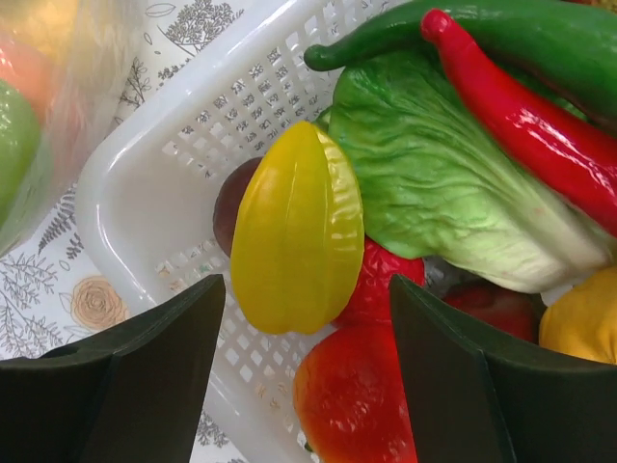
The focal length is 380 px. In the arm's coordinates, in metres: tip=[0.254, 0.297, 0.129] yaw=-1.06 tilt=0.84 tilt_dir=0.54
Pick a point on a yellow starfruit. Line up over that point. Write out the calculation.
Yellow starfruit: pixel (294, 227)
Going straight down, the gripper lands at: (306, 279)
Gap right in the picture ≈ -0.006 m
Gap up in the picture ≈ 0.023 m
Picture right, in the arm's axes = (cos(yaw), sin(yaw)) = (cos(-1.06), sin(-1.06)) = (0.489, -0.872)
Picture up, in the arm's axes = (-sin(yaw), cos(yaw)) = (0.872, 0.489)
Move = gap right · picture right + gap up · picture up = -0.006 · (0.489, -0.872) + 0.023 · (0.872, 0.489) = (0.017, 0.016) m
New position = tip + move = (0.254, 0.297) + (0.017, 0.016) = (0.271, 0.313) m
Length of the move = √(0.017² + 0.016²) = 0.023 m
Lined up to begin with (within 0.02 m)? 0.023 ≥ 0.02, so no
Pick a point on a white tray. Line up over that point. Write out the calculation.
White tray: pixel (146, 193)
Going straight down, the gripper lands at: (306, 279)
Gap right in the picture ≈ -0.074 m
Gap up in the picture ≈ 0.038 m
Picture right, in the arm's axes = (cos(yaw), sin(yaw)) = (cos(-1.06), sin(-1.06)) = (0.489, -0.872)
Picture up, in the arm's axes = (-sin(yaw), cos(yaw)) = (0.872, 0.489)
Move = gap right · picture right + gap up · picture up = -0.074 · (0.489, -0.872) + 0.038 · (0.872, 0.489) = (-0.003, 0.083) m
New position = tip + move = (0.254, 0.297) + (-0.003, 0.083) = (0.251, 0.380) m
Length of the move = √((-0.003)² + 0.083²) = 0.083 m
Lined up to begin with (within 0.02 m)? 0.083 ≥ 0.02, so no
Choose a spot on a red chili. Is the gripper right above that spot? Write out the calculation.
Red chili: pixel (521, 116)
Going straight down, the gripper lands at: (306, 279)
Gap right in the picture ≈ 0.077 m
Gap up in the picture ≈ 0.062 m
Picture right, in the arm's axes = (cos(yaw), sin(yaw)) = (cos(-1.06), sin(-1.06)) = (0.489, -0.872)
Picture up, in the arm's axes = (-sin(yaw), cos(yaw)) = (0.872, 0.489)
Move = gap right · picture right + gap up · picture up = 0.077 · (0.489, -0.872) + 0.062 · (0.872, 0.489) = (0.092, -0.037) m
New position = tip + move = (0.254, 0.297) + (0.092, -0.037) = (0.346, 0.260) m
Length of the move = √(0.092² + (-0.037)²) = 0.099 m
Lined up (within 0.02 m)? 0.099 ≥ 0.02, so no
